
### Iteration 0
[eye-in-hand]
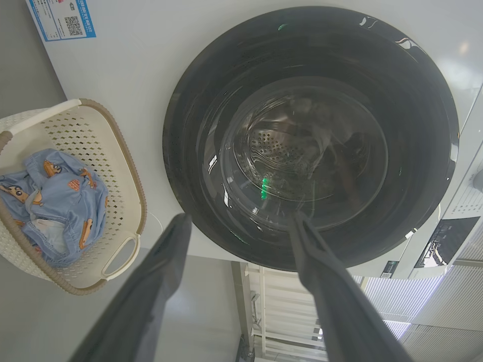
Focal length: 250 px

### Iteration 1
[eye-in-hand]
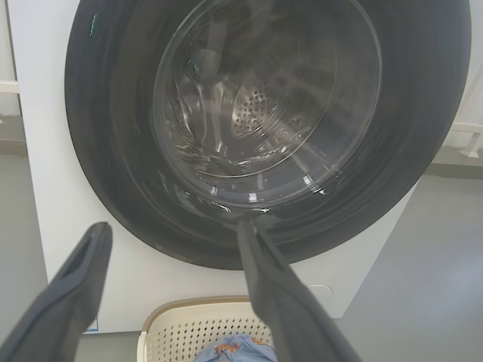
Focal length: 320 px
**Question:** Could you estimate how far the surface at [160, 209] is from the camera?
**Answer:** 40.7 centimetres

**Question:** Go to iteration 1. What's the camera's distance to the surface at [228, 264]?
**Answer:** 48.3 centimetres

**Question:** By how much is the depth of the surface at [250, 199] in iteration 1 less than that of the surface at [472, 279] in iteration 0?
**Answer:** 102.8 centimetres

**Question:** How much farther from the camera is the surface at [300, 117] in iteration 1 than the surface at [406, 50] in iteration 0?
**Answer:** 21.1 centimetres

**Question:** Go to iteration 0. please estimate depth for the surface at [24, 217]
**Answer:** 36.6 centimetres

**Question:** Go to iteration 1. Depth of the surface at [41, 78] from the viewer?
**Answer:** 30.6 centimetres

